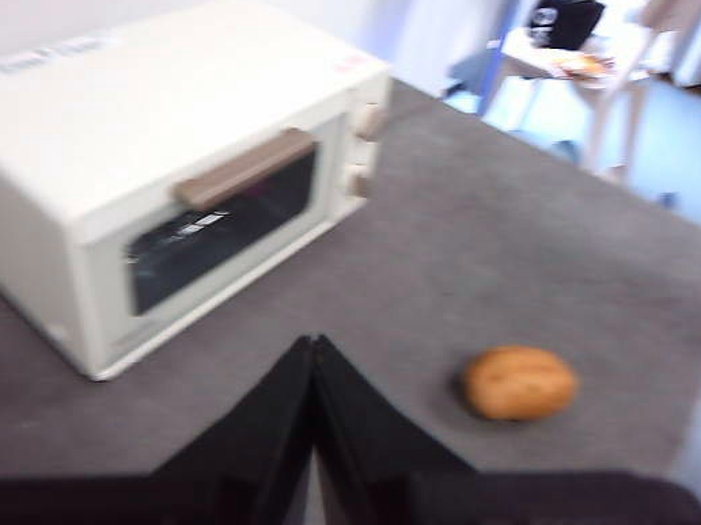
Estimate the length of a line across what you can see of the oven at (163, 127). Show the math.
Physical span ≈ 27.4 cm
Edge pixels: (133, 24), (216, 305)
Apparent span = √((216 − 133)² + (305 − 24)²) = 293 px
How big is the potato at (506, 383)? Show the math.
Physical span ≈ 10.0 cm
Edge pixels: (461, 383), (579, 383)
Apparent span = 579 − 461 = 118 px
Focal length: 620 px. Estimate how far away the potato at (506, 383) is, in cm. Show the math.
Distance from the camera = focal length × physical span / apparent span = 620 × 10.0 / 118 = 52.5 cm
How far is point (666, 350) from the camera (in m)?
0.640
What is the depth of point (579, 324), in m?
0.652
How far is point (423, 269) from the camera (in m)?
0.685
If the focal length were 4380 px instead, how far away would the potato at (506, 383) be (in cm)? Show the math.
Distance from the camera = focal length × physical span / apparent span = 4380 × 10.0 / 118 = 371.2 cm
